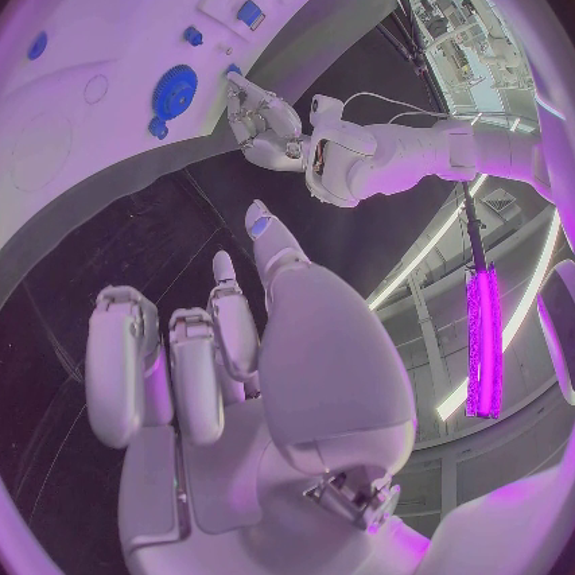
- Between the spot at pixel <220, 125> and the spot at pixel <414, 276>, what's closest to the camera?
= spot at pixel <220, 125>
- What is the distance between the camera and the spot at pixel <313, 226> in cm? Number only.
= 108.5
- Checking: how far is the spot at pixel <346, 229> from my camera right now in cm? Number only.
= 111.6
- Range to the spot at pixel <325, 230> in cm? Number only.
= 110.7
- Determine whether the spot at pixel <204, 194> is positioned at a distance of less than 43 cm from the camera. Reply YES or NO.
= NO
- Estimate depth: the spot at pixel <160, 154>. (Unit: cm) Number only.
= 21.7
